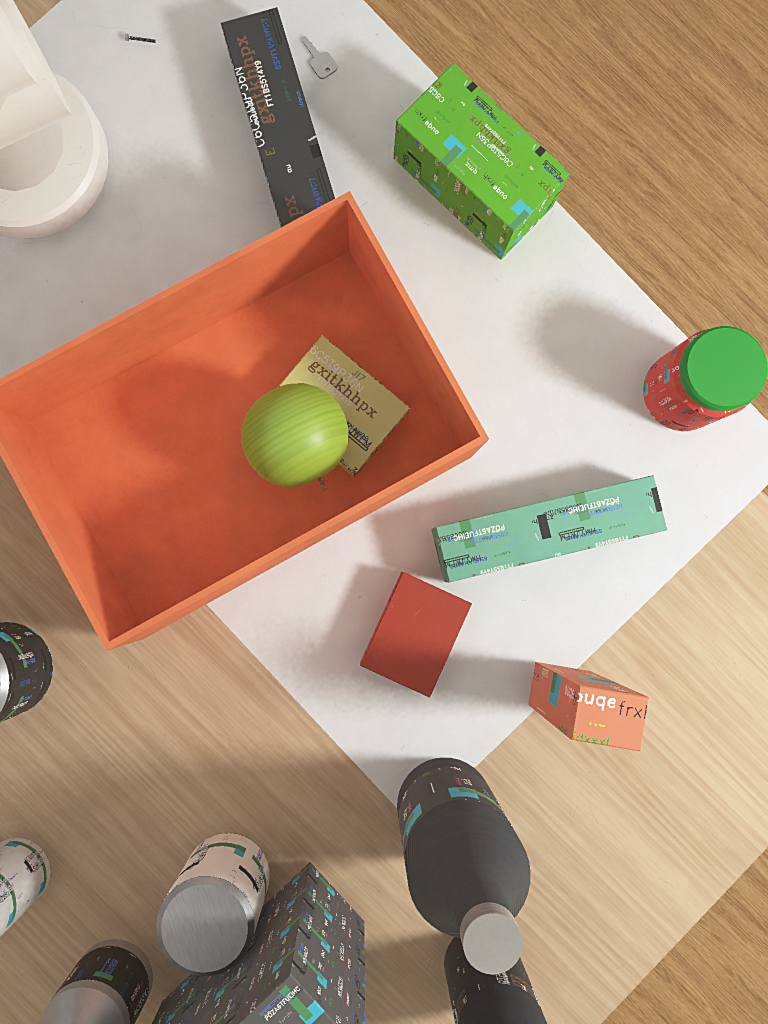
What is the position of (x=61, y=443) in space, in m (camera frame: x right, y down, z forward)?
(-0.259, -0.055, 0.821)

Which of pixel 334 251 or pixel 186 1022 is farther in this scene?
pixel 334 251

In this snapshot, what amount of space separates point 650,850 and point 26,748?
0.502 meters

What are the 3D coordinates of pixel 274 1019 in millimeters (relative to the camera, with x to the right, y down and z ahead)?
(-62, 289, 584)

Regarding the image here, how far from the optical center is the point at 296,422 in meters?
0.722

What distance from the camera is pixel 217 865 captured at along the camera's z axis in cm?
71.9

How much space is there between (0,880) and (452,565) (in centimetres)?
39.1

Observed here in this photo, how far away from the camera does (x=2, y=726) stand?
0.811 metres

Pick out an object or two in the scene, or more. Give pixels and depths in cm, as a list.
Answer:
- can [214, 905]: 68.8 cm

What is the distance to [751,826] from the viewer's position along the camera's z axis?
0.819 meters

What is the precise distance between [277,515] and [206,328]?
0.162 metres

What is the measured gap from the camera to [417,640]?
0.790m

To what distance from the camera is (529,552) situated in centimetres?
77.9

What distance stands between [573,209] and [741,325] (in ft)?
1.137

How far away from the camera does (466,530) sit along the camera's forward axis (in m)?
0.779

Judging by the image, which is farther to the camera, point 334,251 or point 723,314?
point 723,314

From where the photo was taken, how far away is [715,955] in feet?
5.507

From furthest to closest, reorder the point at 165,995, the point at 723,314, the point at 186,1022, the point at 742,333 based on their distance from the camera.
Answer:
the point at 723,314
the point at 165,995
the point at 742,333
the point at 186,1022
